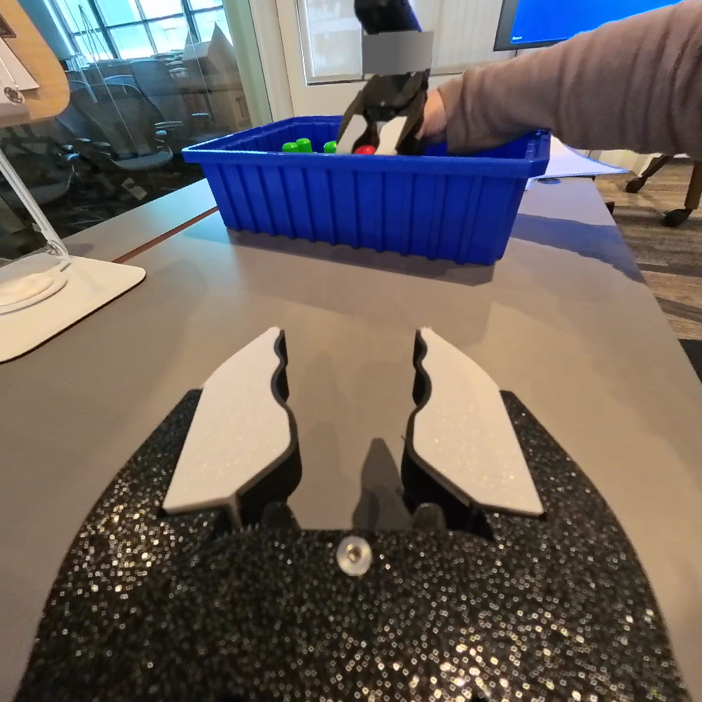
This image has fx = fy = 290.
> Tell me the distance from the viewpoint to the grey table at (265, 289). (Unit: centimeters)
Around 31.7 centimeters
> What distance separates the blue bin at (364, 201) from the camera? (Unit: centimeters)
Around 32.4 centimeters
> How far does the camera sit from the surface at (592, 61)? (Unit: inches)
Around 10.7 inches
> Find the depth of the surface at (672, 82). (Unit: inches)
Around 9.8 inches
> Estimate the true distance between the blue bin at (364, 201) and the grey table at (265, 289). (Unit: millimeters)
Around 145 millimeters
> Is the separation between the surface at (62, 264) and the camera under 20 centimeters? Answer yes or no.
No
